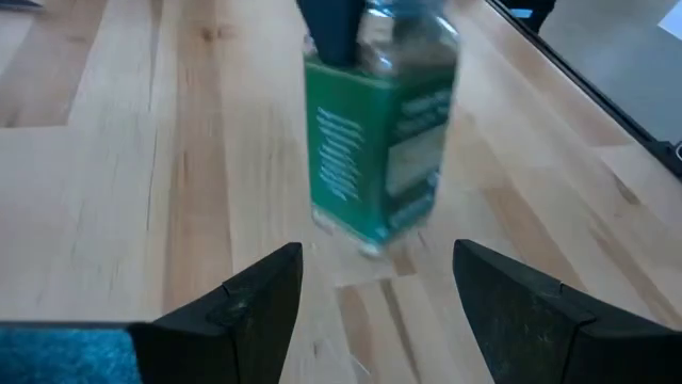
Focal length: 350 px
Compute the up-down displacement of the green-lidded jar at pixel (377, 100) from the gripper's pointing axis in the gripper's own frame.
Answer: You need 4.7 centimeters up.
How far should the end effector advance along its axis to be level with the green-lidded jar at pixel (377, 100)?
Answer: 0.9 centimeters forward.
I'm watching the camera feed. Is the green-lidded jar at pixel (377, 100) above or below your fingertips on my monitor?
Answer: The green-lidded jar at pixel (377, 100) appears above the fingertips in the frame.
